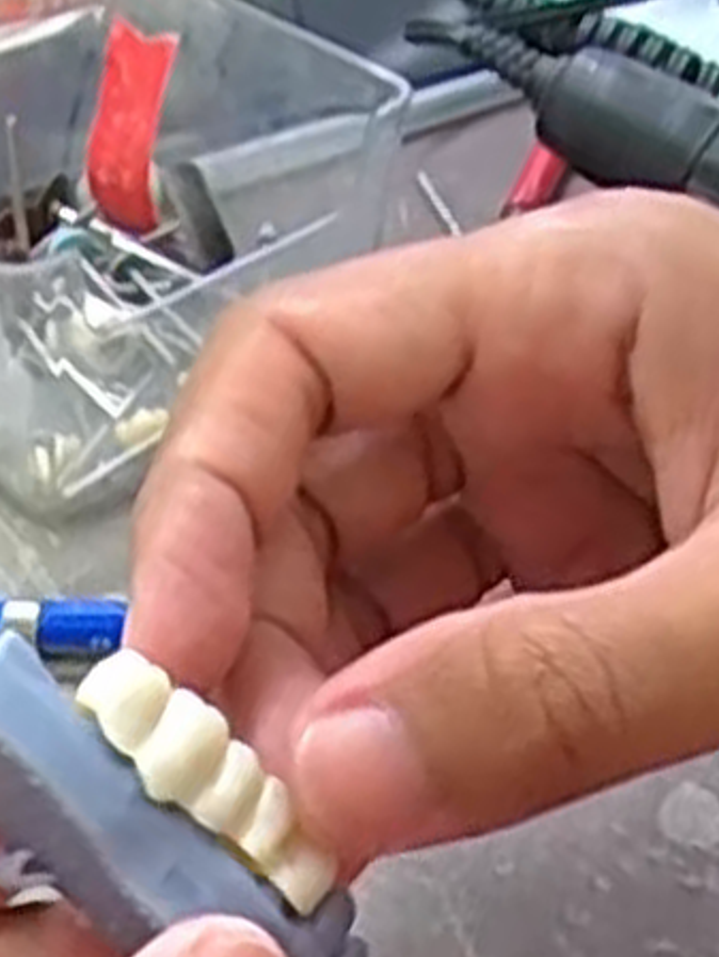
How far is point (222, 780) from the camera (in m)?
0.158
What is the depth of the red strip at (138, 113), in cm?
35.2
